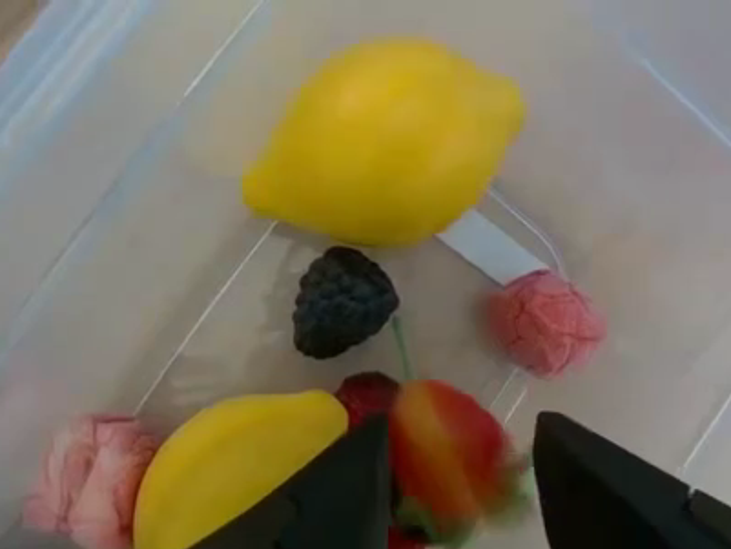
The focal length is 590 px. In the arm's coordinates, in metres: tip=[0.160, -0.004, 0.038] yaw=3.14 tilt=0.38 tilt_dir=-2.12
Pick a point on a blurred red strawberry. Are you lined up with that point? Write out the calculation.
Blurred red strawberry: pixel (447, 458)
Spot straight below the gripper: (443, 434)
Offset right in the image ≈ 0.001 m
Offset up in the image ≈ -0.005 m
Image right, in the arm's axes = (cos(yaw), sin(yaw)) = (cos(3.14), sin(3.14)) = (-1.000, 0.002)
Image up, in the arm's axes = (-sin(yaw), cos(yaw)) = (-0.002, -1.000)
Move = offset right × image right + offset up × image up = 0.001 × (-1.000, 0.002) + (-0.005) × (-0.002, -1.000) = (-0.001, 0.005) m
Target = tip + move = (0.160, -0.004) + (-0.001, 0.005) = (0.159, 0.001) m
Length of the move = √((-0.001)² + 0.005²) = 0.005 m
Lined up (within 0.02 m)? 0.005 < 0.02, so yes
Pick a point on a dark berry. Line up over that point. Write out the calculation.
Dark berry: pixel (347, 301)
Spot straight below the gripper: (443, 434)
Offset right in the image ≈ -0.014 m
Offset up in the image ≈ 0.026 m
Image right, in the arm's axes = (cos(yaw), sin(yaw)) = (cos(3.14), sin(3.14)) = (-1.000, 0.002)
Image up, in the arm's axes = (-sin(yaw), cos(yaw)) = (-0.002, -1.000)
Move = offset right × image right + offset up × image up = -0.014 × (-1.000, 0.002) + 0.026 × (-0.002, -1.000) = (0.014, -0.026) m
Target = tip + move = (0.160, -0.004) + (0.014, -0.026) = (0.174, -0.030) m
Length of the move = √(0.014² + (-0.026)²) = 0.030 m
Lined up before moving (within 0.02 m)? 0.030 ≥ 0.02, so no
